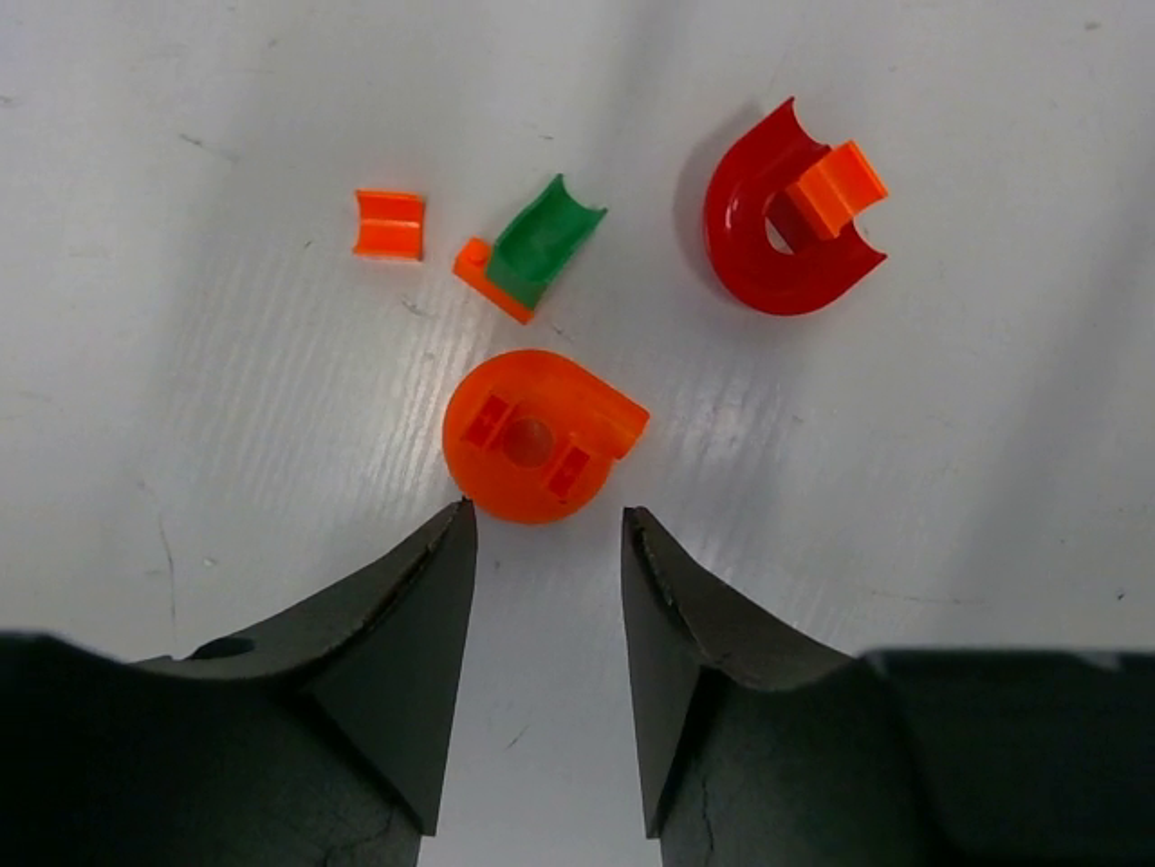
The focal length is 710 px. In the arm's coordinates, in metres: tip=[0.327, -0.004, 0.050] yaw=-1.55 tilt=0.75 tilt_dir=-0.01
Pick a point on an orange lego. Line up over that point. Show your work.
Orange lego: pixel (535, 432)
Where the gripper would land: (549, 491)
Error right in the image ≈ -0.004 m
Error up in the image ≈ 0.015 m
Image right, in the arm's axes = (cos(yaw), sin(yaw)) = (cos(-1.55), sin(-1.55)) = (0.021, -1.000)
Image up, in the arm's axes = (-sin(yaw), cos(yaw)) = (1.000, 0.021)
Move = error right × image right + error up × image up = -0.004 × (0.021, -1.000) + 0.015 × (1.000, 0.021) = (0.015, 0.004) m
New position = tip + move = (0.327, -0.004) + (0.015, 0.004) = (0.342, 0.000) m
Distance to move = √(0.015² + 0.004²) = 0.016 m
Lined up before the move (within 0.02 m)? 0.016 < 0.02, so yes
